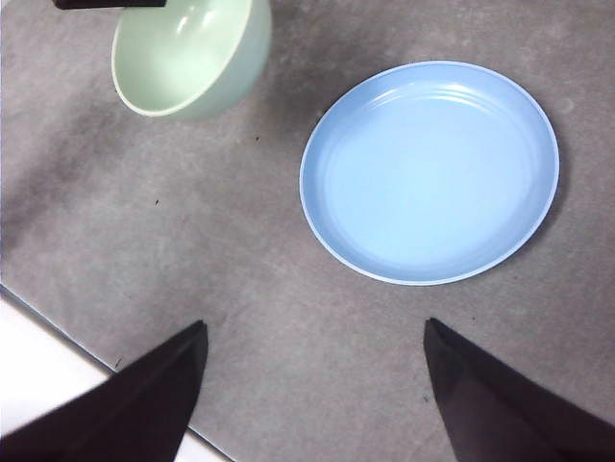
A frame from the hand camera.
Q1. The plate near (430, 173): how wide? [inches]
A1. 7.9 in

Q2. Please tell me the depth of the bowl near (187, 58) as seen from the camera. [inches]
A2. 14.2 in

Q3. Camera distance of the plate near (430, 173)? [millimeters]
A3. 364 mm

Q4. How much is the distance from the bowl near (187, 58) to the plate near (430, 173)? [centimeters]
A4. 22.3 cm

